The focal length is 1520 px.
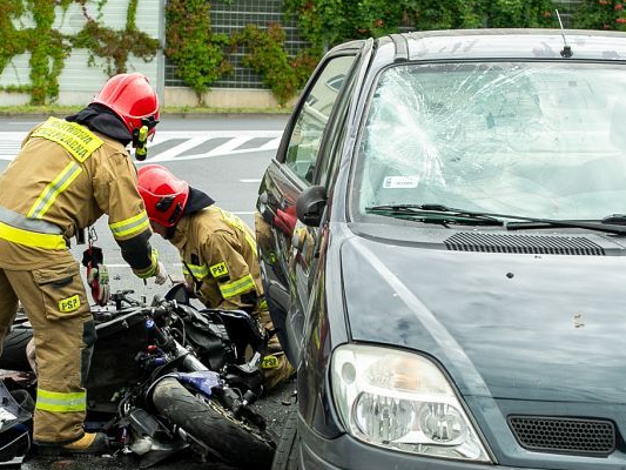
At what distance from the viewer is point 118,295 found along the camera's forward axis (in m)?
6.83

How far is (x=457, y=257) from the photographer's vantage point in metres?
4.10

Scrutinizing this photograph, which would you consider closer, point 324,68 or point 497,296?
point 497,296

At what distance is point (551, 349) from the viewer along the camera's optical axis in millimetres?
3701

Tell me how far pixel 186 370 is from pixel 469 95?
1820 mm

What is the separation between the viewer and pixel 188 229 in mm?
6902

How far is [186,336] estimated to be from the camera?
650 cm

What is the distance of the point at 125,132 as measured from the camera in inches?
228

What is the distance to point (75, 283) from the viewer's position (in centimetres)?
572

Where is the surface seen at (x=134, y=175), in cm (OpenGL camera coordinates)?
(-68, 22, -579)

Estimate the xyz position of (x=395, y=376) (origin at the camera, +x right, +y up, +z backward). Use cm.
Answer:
(20, -34, -370)

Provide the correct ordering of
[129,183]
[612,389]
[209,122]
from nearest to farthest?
[612,389] < [129,183] < [209,122]

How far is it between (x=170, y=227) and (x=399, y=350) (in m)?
3.36

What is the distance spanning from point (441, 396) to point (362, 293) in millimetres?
437

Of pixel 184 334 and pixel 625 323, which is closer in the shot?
pixel 625 323

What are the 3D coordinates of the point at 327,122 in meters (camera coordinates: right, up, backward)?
(0.05, 0.41, -5.61)

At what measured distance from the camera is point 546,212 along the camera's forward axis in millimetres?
4526

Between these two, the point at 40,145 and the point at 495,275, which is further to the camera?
the point at 40,145

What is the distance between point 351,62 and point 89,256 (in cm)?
142

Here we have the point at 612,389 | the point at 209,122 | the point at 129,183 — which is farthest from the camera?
the point at 209,122

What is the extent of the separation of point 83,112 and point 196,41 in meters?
20.5

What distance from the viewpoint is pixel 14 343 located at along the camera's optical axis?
6.68 meters

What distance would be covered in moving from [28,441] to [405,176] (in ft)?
6.61
